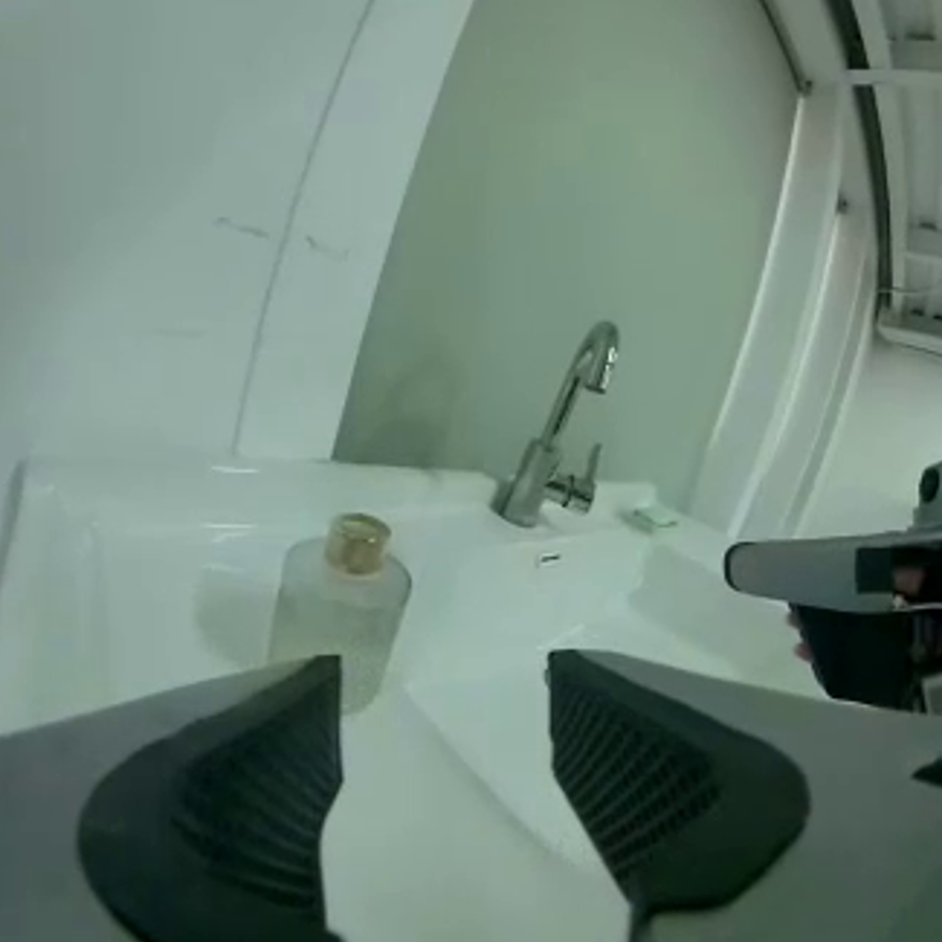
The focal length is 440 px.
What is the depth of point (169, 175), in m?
0.270
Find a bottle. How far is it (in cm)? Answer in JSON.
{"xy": [340, 607], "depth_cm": 19.6}
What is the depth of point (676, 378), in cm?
118.8
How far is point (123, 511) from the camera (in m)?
0.284
